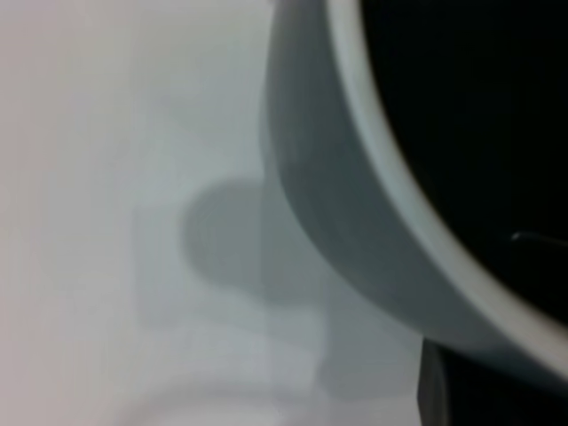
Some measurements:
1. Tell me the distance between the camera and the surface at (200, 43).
about 15.2 centimeters
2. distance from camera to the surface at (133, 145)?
about 14.8 centimeters
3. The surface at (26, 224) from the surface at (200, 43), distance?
about 6.8 centimeters
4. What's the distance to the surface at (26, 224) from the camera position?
about 14.3 centimeters
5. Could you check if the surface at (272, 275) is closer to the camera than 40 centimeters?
yes
